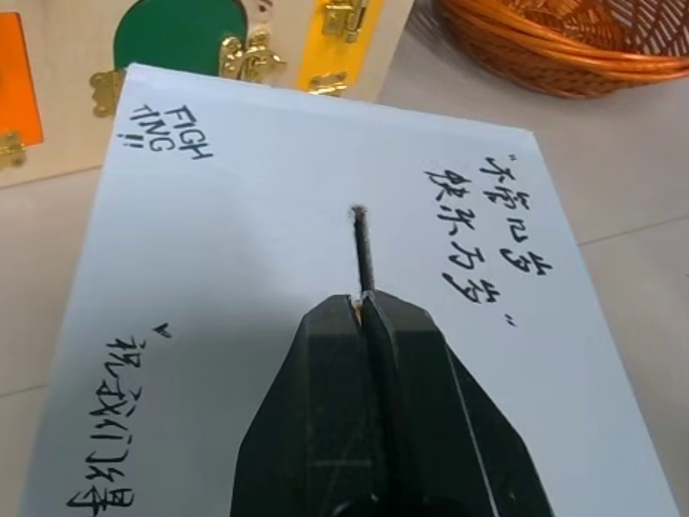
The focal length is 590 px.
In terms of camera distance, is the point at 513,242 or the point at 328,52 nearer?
the point at 513,242

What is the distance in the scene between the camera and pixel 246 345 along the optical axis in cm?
10.7

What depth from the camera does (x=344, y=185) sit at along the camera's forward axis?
0.138m

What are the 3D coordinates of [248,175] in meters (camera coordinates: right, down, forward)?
(-0.022, -0.019, 0.132)

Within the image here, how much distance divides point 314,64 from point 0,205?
0.584ft

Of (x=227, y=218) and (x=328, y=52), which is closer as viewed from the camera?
(x=227, y=218)

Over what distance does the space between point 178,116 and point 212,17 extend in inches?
5.73

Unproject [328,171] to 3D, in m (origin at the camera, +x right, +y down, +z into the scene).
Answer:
(-0.004, -0.021, 0.139)

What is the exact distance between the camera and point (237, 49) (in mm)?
284

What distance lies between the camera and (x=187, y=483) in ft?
0.294

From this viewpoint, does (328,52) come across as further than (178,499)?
Yes

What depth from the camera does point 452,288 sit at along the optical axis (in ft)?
0.421

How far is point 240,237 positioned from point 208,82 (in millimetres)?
50

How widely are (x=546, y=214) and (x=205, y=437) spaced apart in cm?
10.3

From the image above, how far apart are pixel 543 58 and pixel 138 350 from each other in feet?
1.226

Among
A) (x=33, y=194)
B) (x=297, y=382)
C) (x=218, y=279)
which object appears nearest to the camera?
(x=297, y=382)

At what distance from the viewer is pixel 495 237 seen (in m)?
0.141

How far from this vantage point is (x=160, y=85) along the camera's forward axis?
144mm

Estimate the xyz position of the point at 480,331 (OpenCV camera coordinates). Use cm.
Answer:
(2.8, 1.5, 12.4)

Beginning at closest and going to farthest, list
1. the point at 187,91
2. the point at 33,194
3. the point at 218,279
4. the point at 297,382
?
1. the point at 297,382
2. the point at 218,279
3. the point at 187,91
4. the point at 33,194

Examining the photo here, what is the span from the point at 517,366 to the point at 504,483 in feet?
0.210

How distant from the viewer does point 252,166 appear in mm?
134

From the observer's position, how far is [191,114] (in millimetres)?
140
